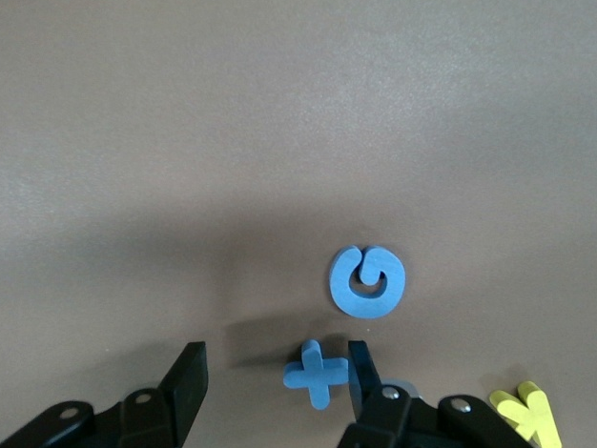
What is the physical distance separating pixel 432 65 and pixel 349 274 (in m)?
0.092

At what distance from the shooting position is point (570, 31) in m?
0.145

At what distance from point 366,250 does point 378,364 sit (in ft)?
0.179

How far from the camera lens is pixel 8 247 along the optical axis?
0.160 meters

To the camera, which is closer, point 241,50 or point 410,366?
point 241,50

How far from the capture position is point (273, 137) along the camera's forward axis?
6.00 inches

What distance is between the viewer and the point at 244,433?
0.174 m

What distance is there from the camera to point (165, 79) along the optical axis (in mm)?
149

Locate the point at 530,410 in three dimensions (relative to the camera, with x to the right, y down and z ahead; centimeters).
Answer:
(10.3, 8.3, 16.2)

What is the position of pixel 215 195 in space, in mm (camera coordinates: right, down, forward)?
(-35, -12, 156)

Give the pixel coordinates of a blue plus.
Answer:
(317, 373)

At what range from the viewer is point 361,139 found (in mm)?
152

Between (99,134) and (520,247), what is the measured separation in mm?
185

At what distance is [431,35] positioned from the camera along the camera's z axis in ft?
0.478

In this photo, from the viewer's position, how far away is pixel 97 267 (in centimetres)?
16.1

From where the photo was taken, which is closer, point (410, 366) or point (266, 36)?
point (266, 36)

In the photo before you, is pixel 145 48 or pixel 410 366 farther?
pixel 410 366

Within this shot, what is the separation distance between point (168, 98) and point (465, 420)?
0.152 m
